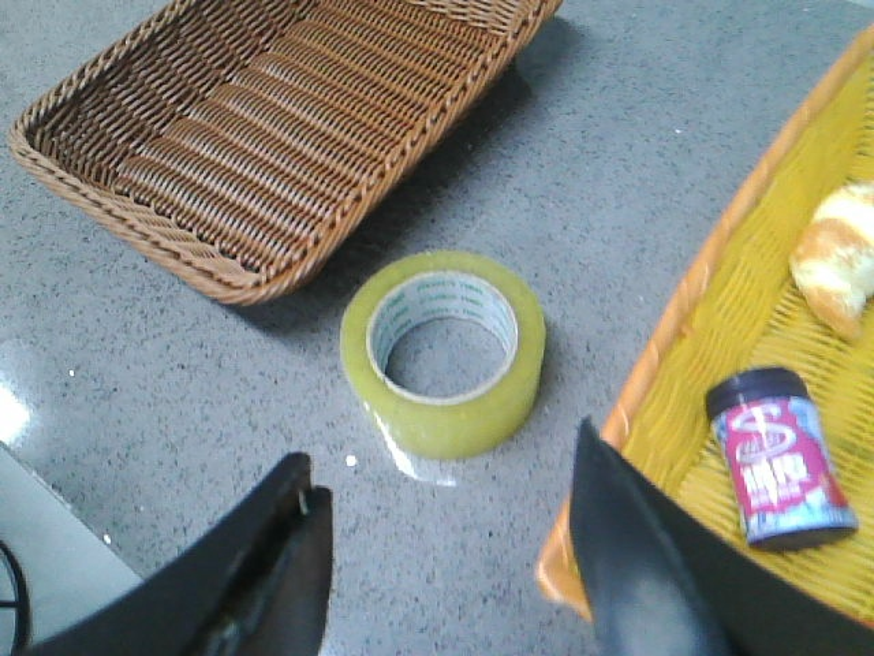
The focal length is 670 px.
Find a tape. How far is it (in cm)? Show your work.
Location: (424, 287)
Edge pixels: (443, 252), (443, 458)
Size in the image = 458 − 252 = 206 px
Real size ≈ 11.6 cm
Depth = focal length × real size ÷ size in the image = 670 × 11.6 ÷ 206 = 37.7 cm
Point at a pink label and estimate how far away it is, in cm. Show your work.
Location: (774, 457)
Edge pixels: (763, 400), (793, 505)
Size in the image = √((793 − 763)² + (505 − 400)²) = 109 px
Real size ≈ 4.8 cm
Depth = focal length × real size ÷ size in the image = 670 × 4.8 ÷ 109 = 29.5 cm
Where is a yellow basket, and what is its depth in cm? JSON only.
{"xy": [739, 315], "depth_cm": 37.2}
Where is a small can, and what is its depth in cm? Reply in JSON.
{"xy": [762, 416], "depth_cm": 31.6}
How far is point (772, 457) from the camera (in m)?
0.307
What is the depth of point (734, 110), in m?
0.488
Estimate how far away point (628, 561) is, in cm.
8.6
